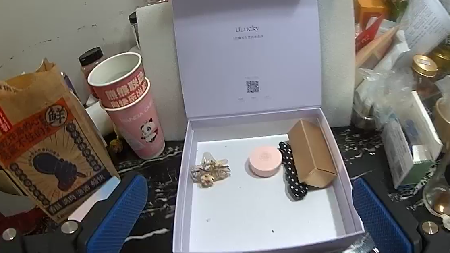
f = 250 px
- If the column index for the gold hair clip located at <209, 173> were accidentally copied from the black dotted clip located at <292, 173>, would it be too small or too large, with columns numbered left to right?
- Too large
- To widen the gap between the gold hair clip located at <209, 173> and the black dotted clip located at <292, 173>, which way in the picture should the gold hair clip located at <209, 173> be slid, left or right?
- Left
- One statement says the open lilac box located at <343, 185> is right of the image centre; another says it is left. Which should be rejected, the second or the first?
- The second
